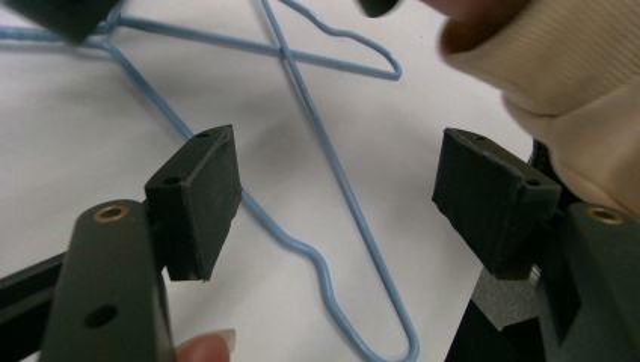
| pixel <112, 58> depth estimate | 162 mm |
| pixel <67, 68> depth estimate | 149 mm |
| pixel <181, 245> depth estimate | 79 mm |
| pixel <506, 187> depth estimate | 82 mm |
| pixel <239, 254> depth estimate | 149 mm |
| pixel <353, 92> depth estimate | 240 mm |
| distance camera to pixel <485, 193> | 90 mm |
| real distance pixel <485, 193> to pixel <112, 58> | 178 mm |
